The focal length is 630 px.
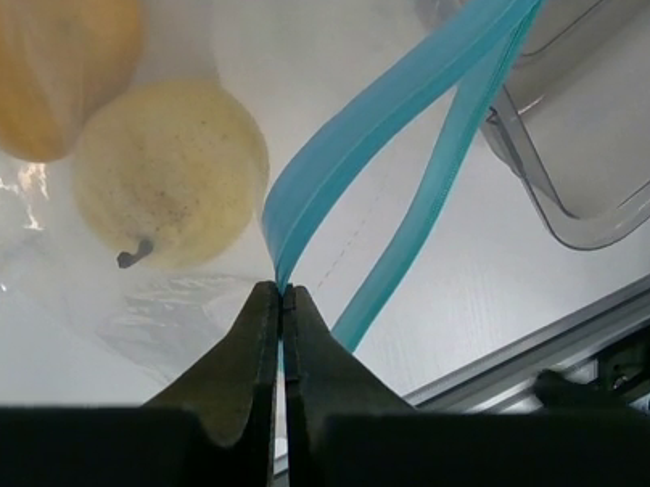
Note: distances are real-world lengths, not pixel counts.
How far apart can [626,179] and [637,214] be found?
33 millimetres

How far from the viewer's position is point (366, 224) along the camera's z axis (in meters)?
0.389

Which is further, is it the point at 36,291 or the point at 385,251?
the point at 385,251

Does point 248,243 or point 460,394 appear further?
point 460,394

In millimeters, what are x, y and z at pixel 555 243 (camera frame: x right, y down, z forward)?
(165, 0, 459)

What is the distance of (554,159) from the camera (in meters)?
0.424

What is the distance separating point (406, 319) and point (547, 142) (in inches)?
5.91

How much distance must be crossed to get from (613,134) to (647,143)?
1.41 inches

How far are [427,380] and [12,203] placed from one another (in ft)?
1.020

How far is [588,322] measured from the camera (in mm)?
516

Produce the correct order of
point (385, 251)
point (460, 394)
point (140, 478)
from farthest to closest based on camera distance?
point (460, 394), point (385, 251), point (140, 478)

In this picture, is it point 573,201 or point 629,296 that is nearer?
point 573,201

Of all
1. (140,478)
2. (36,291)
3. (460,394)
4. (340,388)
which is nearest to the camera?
(140,478)

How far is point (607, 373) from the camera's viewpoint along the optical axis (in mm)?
539

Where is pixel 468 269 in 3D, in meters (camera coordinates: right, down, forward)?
(0.099, 0.017, 0.438)

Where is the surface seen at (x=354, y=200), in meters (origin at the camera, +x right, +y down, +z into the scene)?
(0.017, -0.026, 0.378)

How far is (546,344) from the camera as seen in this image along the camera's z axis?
1.669ft

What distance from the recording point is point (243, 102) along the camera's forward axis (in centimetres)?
32.2

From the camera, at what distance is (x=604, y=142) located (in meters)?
0.434

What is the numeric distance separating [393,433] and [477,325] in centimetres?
45.0

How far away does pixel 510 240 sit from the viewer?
0.441 meters

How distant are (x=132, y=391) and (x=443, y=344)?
0.219 metres

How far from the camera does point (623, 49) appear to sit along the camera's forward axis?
0.404 m
